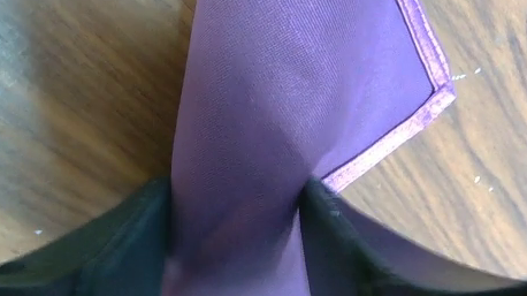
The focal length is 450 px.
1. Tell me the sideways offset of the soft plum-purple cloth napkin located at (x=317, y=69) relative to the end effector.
Probably 2.3 centimetres to the right.
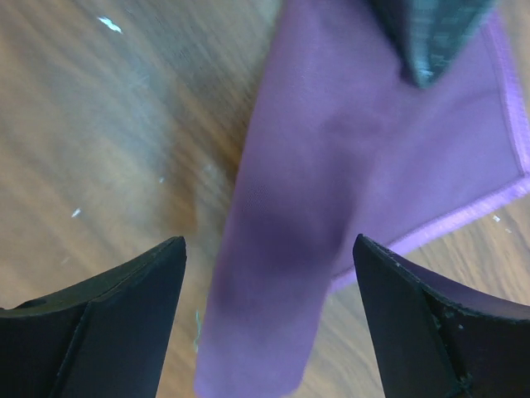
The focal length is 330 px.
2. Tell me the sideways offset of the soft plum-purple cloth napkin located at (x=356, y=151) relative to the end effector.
Probably 4.2 centimetres to the right.
